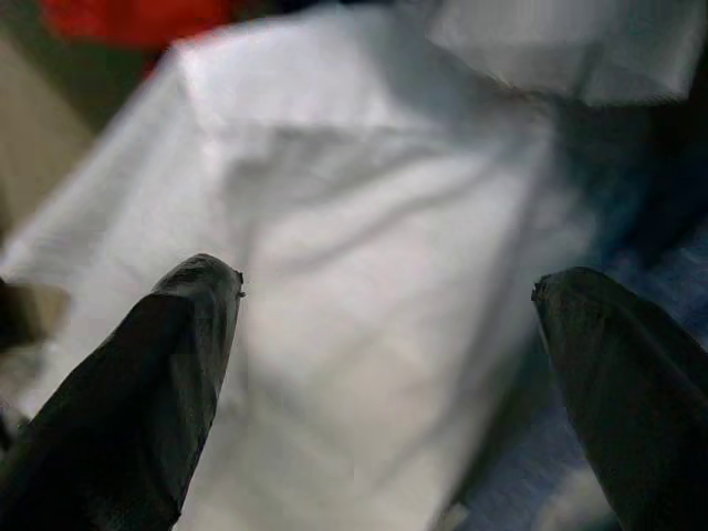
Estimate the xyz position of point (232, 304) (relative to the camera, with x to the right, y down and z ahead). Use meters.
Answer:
(-0.026, 0.010, 0.097)

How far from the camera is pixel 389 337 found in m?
0.268

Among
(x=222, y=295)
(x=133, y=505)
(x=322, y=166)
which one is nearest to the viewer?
(x=133, y=505)

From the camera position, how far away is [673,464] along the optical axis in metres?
0.061

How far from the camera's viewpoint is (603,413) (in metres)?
0.077

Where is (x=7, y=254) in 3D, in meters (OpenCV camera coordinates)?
(-0.175, -0.003, 0.224)

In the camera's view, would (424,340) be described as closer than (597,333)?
No

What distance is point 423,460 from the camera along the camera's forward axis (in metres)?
0.302

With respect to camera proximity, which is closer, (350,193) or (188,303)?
(188,303)

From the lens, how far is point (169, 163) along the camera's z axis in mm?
185

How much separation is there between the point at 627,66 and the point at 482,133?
0.099 m

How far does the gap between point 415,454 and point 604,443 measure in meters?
0.241

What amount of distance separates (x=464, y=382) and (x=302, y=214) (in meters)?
0.166

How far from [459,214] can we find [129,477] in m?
0.227

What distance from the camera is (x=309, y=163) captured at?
8.29 inches

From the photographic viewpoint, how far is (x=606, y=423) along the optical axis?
0.249 feet

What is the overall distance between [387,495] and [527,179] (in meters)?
0.221

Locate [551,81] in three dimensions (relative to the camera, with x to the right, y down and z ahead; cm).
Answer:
(7.8, -7.1, 17.5)

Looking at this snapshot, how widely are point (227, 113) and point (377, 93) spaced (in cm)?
6.8

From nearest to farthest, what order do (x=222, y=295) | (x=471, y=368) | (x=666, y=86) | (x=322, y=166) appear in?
(x=222, y=295) < (x=666, y=86) < (x=322, y=166) < (x=471, y=368)

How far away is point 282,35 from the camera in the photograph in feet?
0.594

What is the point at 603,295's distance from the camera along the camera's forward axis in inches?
3.14
